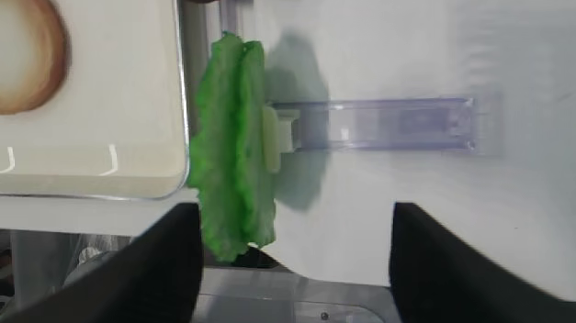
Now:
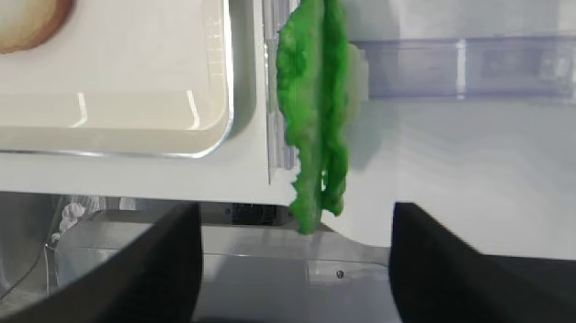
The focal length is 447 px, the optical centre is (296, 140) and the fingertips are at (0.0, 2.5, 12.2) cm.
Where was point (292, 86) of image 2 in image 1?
[191, 143]
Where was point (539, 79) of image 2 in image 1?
[448, 134]
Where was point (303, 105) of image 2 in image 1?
[199, 158]
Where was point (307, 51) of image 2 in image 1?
[203, 118]
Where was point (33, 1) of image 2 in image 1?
[31, 73]
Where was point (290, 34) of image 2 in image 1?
[193, 105]
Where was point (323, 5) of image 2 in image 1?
[228, 81]
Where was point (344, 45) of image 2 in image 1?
[246, 110]
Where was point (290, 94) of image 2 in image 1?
[190, 149]
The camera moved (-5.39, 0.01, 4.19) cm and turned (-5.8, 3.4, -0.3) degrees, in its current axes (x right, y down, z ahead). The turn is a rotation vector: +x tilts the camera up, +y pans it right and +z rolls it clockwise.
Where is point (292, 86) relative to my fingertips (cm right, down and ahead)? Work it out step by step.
In image 1: (191, 143)
Lens distortion: small
Without the rotation = (191, 143) rotated by (5.8, -3.4, 0.3) degrees = (162, 97)
Parallax in x = 162 − 292 = -130 px
Pixels from centre = 162 − 296 = -134 px
Depth = (focal length × move right − pixels from centre × move ahead) ÷ parallax = (447 × (-5.39) − (-134) × 4.19) ÷ (-130) = (-2409.33 − (-561.46)) ÷ (-130) = -1847.87 ÷ (-130) = 14.2 cm
Right of the camera = (x − centre x) × depth ÷ focal length = (292 − 296) × 14.2 ÷ 447 = -0.1 cm
Down from the camera = (y − centre y) × depth ÷ focal length = (86 − 140) × 14.2 ÷ 447 = -1.7 cm
Offset = (right, down, depth) − fingertips = (-0.1, -1.7, 14.2) − (0.0, 2.5, 12.2) = (-0.1, -4.2, 2.0) cm
Between the fingers? no
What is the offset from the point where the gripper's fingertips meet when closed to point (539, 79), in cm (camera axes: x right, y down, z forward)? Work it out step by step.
In image 1: (448, 134)
Lens distortion: small
Without the rotation = (448, 134) rotated by (5.8, -3.4, 0.3) degrees = (420, 90)
Parallax in x = 420 − 539 = -119 px
Pixels from centre = 420 − 296 = 124 px
Depth = (focal length × move right − pixels from centre × move ahead) ÷ parallax = (447 × (-5.39) − 124 × 4.19) ÷ (-119) = (-2409.33 − 519.56) ÷ (-119) = -2928.89 ÷ (-119) = 24.6 cm
Right of the camera ≈ 13.2 cm
Down from the camera ≈ -3.3 cm
Offset = (right, down, depth) − fingertips = (13.2, -3.3, 24.6) − (0.0, 2.5, 12.2) = (13.2, -5.8, 12.4) cm
Between the fingers? no
